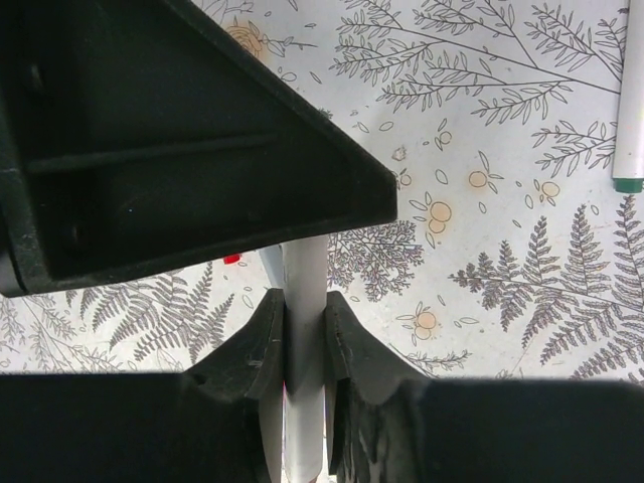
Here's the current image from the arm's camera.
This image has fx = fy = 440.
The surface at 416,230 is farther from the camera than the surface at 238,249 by fourteen centimetres.
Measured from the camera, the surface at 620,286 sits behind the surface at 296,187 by eleven centimetres.
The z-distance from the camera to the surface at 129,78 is nine centimetres.
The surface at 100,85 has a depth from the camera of eight centimetres.
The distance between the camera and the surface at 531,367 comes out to twenty-three centimetres.
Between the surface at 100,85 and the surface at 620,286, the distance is twenty-three centimetres.
